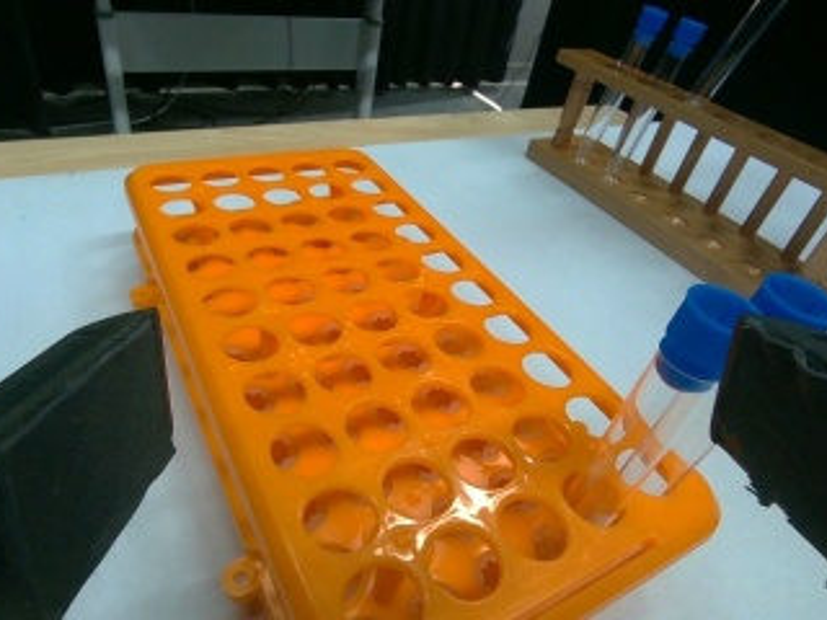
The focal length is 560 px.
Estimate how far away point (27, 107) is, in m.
1.403
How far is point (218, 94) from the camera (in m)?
2.095
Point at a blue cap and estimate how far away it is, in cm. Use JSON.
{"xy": [789, 298], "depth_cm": 11.9}
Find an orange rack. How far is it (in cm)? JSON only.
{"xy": [388, 391], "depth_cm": 17.4}
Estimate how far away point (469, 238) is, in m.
0.349
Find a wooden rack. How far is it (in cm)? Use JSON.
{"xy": [711, 244], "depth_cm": 36.5}
